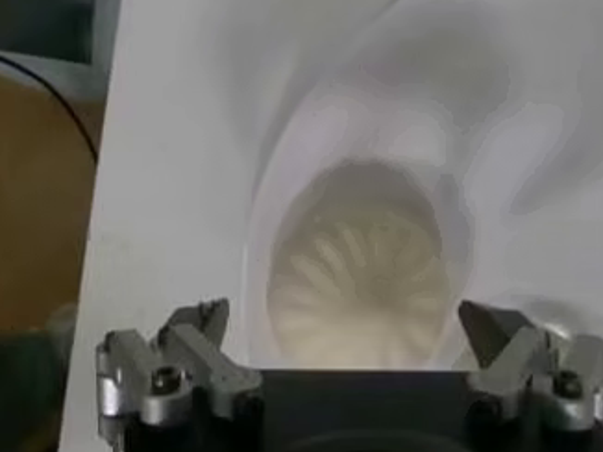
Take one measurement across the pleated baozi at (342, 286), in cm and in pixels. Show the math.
Actual span ≈ 7.2 cm
Opposite edges: (269, 286), (446, 286)
Span in the image = 446 - 269 = 177 px
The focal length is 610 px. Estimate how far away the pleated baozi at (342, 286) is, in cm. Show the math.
Distance from the camera = focal length * actual span / span in the image = 610 * 7.2 / 177 = 24.8 cm
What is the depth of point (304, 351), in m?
0.24
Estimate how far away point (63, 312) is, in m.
1.16
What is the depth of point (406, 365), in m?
0.23
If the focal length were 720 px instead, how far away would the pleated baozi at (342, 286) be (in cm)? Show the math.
Distance from the camera = focal length * actual span / span in the image = 720 * 7.2 / 177 = 29.3 cm
